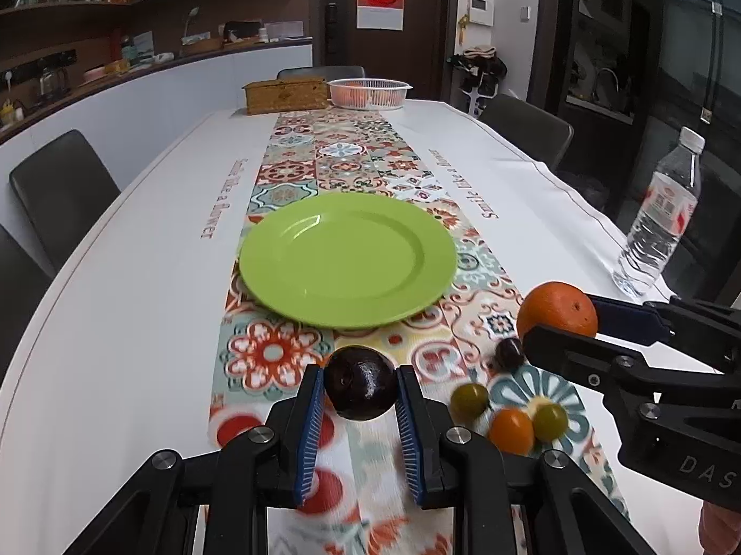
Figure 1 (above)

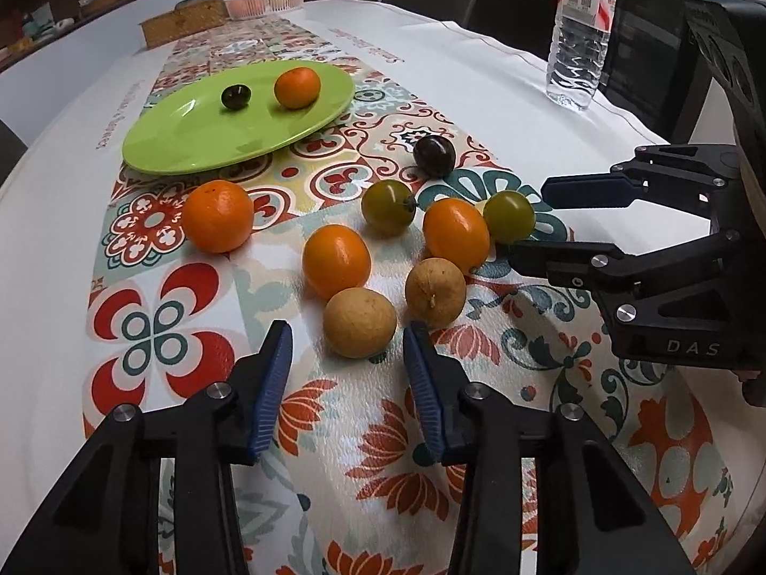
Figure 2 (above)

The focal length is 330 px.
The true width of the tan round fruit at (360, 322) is 2.8 cm.
